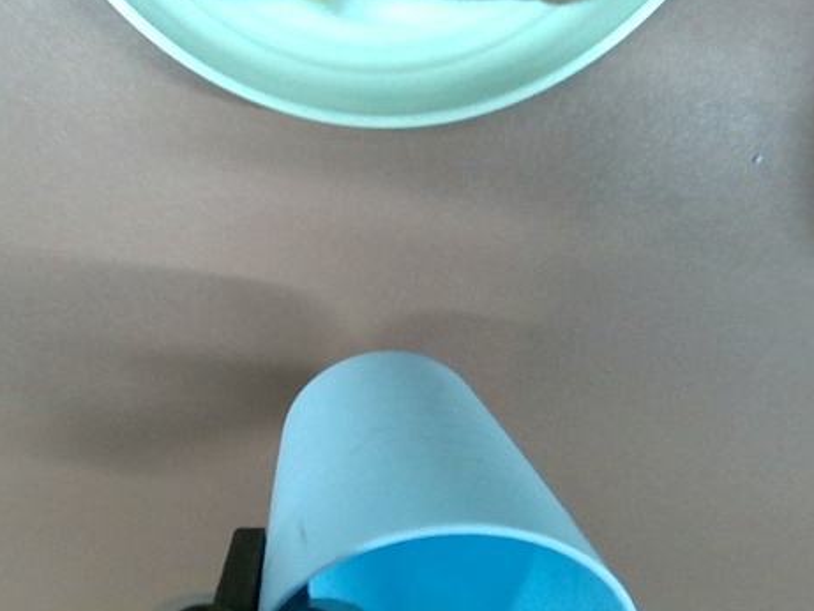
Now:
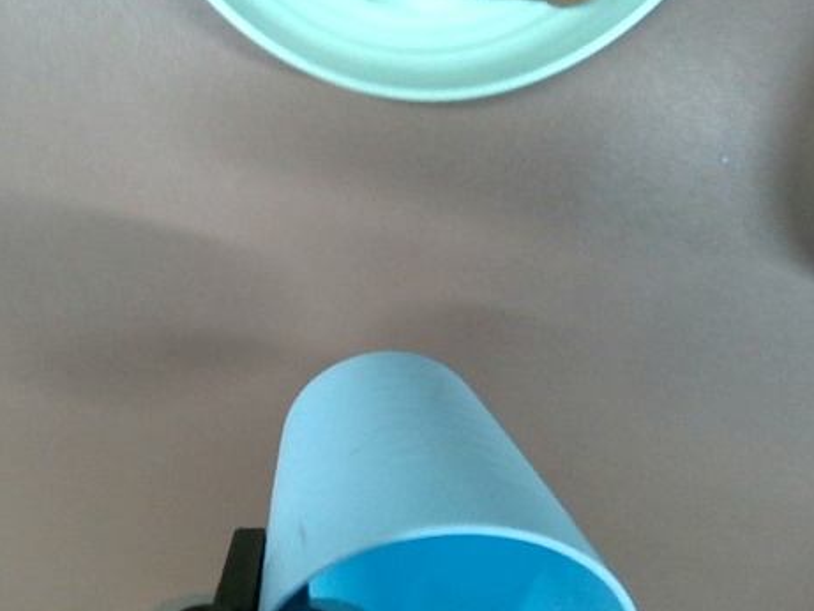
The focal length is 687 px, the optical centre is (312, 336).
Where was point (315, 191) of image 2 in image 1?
[293, 236]
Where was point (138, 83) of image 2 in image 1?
[80, 133]
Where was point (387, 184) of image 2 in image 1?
[375, 221]
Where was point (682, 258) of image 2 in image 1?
[717, 273]
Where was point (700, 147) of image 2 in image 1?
[729, 148]
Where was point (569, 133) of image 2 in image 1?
[578, 145]
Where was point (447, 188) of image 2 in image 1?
[443, 219]
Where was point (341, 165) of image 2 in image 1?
[320, 204]
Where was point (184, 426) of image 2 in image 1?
[172, 503]
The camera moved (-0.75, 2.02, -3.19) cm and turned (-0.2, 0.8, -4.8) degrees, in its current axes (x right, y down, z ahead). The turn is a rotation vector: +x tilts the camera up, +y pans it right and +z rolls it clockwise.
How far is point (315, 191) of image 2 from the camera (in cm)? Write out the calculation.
In image 1: (293, 236)
Lens distortion: small
With the camera's turn undone = (293, 236) rotated by (0.2, -0.8, 4.8) degrees = (292, 232)
Disparity in y = 232 - 191 = 41 px
Pixels from centre = 232 - 336 = -104 px
Depth = (focal length · move down - pixels from centre · move ahead) / disparity = (687 · 2.02 - (-104) · (-3.19)) / 41 = (1387.74 - 331.76) / 41 = 1055.98 / 41 = 25.8 cm
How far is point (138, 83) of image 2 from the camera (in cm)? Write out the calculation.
In image 1: (80, 133)
Lens distortion: small
With the camera's turn undone = (80, 133) rotated by (0.2, -0.8, 4.8) degrees = (87, 110)
Disparity in x = 87 - 138 = -51 px
Pixels from centre = 87 - 312 = -225 px
Depth = (focal length · move right - pixels from centre · move ahead) / disparity = (687 · (-0.75) - (-225) · (-3.19)) / (-51) = (-515.25 - 717.75) / (-51) = -1233 / (-51) = 24.2 cm
